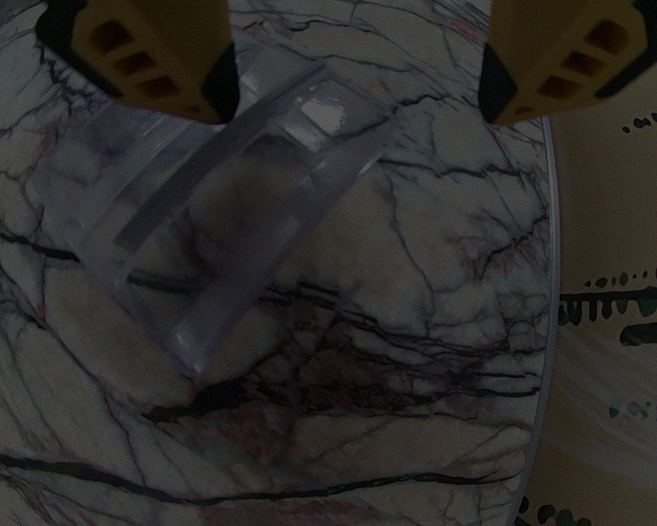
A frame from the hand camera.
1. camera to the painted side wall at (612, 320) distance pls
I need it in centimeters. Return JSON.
{"value_cm": 22}
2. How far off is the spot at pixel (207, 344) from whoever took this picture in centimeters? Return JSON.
{"value_cm": 13}
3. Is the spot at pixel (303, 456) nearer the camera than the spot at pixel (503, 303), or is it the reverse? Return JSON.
{"value": "spot at pixel (303, 456)"}
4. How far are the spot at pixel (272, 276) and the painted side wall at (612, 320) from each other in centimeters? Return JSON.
{"value_cm": 26}
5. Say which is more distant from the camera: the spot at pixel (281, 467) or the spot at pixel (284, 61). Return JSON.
{"value": "spot at pixel (284, 61)"}
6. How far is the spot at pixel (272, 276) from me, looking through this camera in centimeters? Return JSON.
{"value_cm": 15}
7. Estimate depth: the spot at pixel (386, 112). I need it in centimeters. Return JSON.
{"value_cm": 18}
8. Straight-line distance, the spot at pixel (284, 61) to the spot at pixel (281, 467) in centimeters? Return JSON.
{"value_cm": 21}
